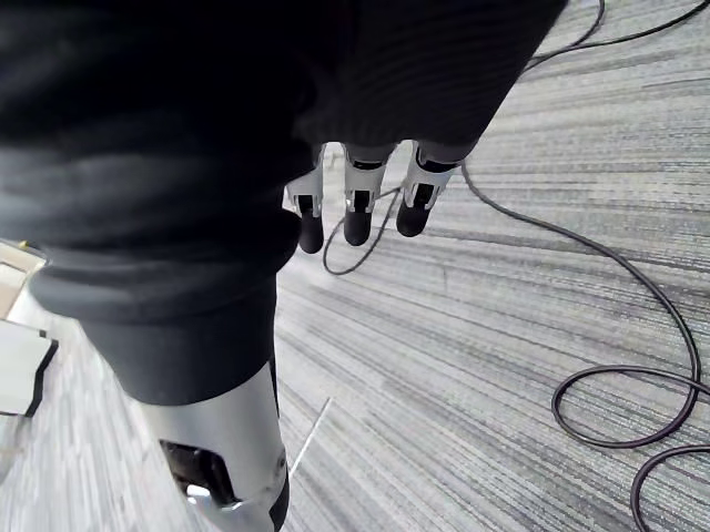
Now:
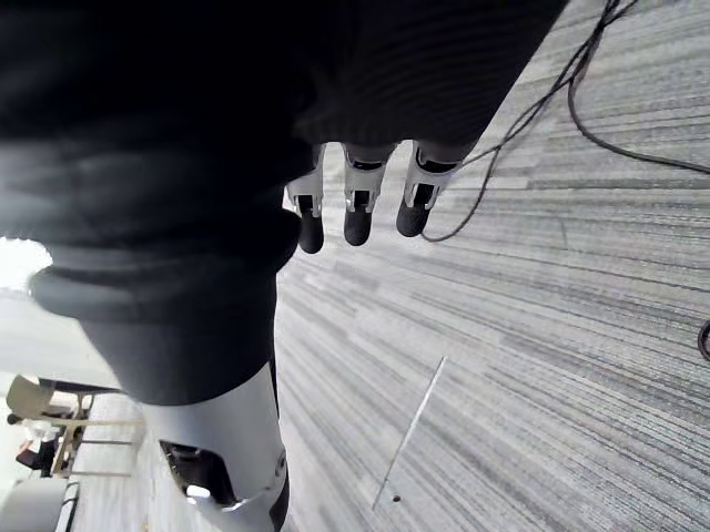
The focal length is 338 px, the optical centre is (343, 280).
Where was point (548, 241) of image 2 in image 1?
[432, 286]
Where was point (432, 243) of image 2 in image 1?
[333, 276]
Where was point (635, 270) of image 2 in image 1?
[501, 325]
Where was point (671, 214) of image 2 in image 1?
[536, 273]
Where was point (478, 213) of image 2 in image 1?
[376, 251]
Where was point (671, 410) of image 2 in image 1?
[526, 475]
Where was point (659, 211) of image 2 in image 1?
[526, 268]
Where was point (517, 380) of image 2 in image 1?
[392, 430]
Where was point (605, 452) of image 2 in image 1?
[464, 517]
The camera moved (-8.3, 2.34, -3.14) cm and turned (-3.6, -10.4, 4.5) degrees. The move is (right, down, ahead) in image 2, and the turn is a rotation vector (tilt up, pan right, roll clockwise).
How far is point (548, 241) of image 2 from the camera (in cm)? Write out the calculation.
Match in image 1: (432, 286)
Lens distortion: small
Corrected for the turn = (432, 286) rotated by (3.6, 10.4, -4.5) degrees = (501, 254)
Shift in x = 501 - 548 = -47 px
Pixels from centre = 501 - 343 = 158 px
Depth = (focal length * move right - pixels from centre * move ahead) / shift = (338 * (-8.3) - 158 * (-3.14)) / (-47) = (-2805.4 - (-496.12)) / (-47) = -2309.28 / (-47) = 49.1 cm
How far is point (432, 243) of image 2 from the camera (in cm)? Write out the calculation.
Match in image 1: (333, 276)
Lens distortion: small
Corrected for the turn = (333, 276) rotated by (3.6, 10.4, -4.5) degrees = (394, 253)
Shift in x = 394 - 432 = -38 px
Pixels from centre = 394 - 343 = 51 px
Depth = (focal length * move right - pixels from centre * move ahead) / shift = (338 * (-8.3) - 51 * (-3.14)) / (-38) = (-2805.4 - (-160.14)) / (-38) = -2645.26 / (-38) = 69.6 cm
